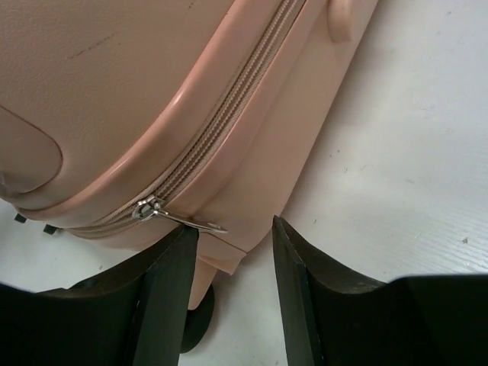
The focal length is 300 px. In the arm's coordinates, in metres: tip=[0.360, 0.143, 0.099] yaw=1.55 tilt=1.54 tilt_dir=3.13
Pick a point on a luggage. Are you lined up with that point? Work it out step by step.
Luggage: at (153, 116)
Spot straight below the gripper: (234, 224)
Error right in the image ≈ 0.003 m
Error up in the image ≈ 0.014 m
Image right, in the arm's axes = (cos(yaw), sin(yaw)) = (cos(1.55), sin(1.55)) = (0.021, 1.000)
Image up, in the arm's axes = (-sin(yaw), cos(yaw)) = (-1.000, 0.021)
Move = error right × image right + error up × image up = 0.003 × (0.021, 1.000) + 0.014 × (-1.000, 0.021) = (-0.014, 0.003) m
New position = tip + move = (0.360, 0.143) + (-0.014, 0.003) = (0.346, 0.146) m
Distance to move = √((-0.014)² + 0.003²) = 0.014 m
Lined up (within 0.02 m)? 0.014 < 0.02, so yes
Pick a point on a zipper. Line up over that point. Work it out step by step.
Zipper: at (146, 206)
Spot straight below the gripper: (234, 224)
Error right in the image ≈ -0.019 m
Error up in the image ≈ -0.005 m (measured parallel to the ground, though from here the point appears above the landing spot)
Image right, in the arm's axes = (cos(yaw), sin(yaw)) = (cos(1.55), sin(1.55)) = (0.021, 1.000)
Image up, in the arm's axes = (-sin(yaw), cos(yaw)) = (-1.000, 0.021)
Move = error right × image right + error up × image up = -0.019 × (0.021, 1.000) + (-0.005) × (-1.000, 0.021) = (0.005, -0.019) m
New position = tip + move = (0.360, 0.143) + (0.005, -0.019) = (0.365, 0.124) m
Distance to move = √(0.005² + (-0.019)²) = 0.01965 m
Already lined up (within 0.02 m)? 0.01965 < 0.02, so yes
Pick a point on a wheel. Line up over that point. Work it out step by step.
Wheel: at (199, 318)
Spot straight below the gripper: (234, 224)
Error right in the image ≈ -0.072 m
Error up in the image ≈ -0.020 m
Image right, in the arm's axes = (cos(yaw), sin(yaw)) = (cos(1.55), sin(1.55)) = (0.021, 1.000)
Image up, in the arm's axes = (-sin(yaw), cos(yaw)) = (-1.000, 0.021)
Move = error right × image right + error up × image up = -0.072 × (0.021, 1.000) + (-0.020) × (-1.000, 0.021) = (0.018, -0.072) m
New position = tip + move = (0.360, 0.143) + (0.018, -0.072) = (0.378, 0.071) m
Distance to move = √(0.018² + (-0.072)²) = 0.074 m
Already lined up (within 0.02 m)? 0.074 ≥ 0.02, so no
